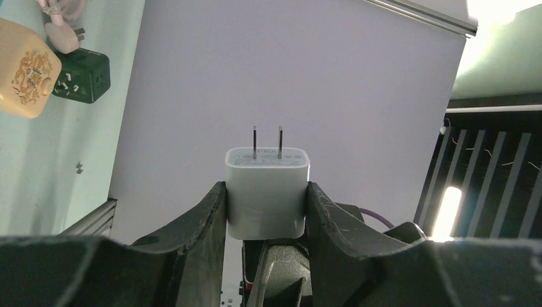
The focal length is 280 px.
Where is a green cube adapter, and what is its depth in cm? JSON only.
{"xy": [81, 75], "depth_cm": 35.8}
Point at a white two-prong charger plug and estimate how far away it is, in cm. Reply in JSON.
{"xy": [266, 192], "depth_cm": 13.4}
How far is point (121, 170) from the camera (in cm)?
74.0
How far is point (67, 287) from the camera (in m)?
0.034
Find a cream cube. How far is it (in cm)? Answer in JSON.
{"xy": [24, 67], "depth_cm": 19.3}
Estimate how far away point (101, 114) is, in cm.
55.0
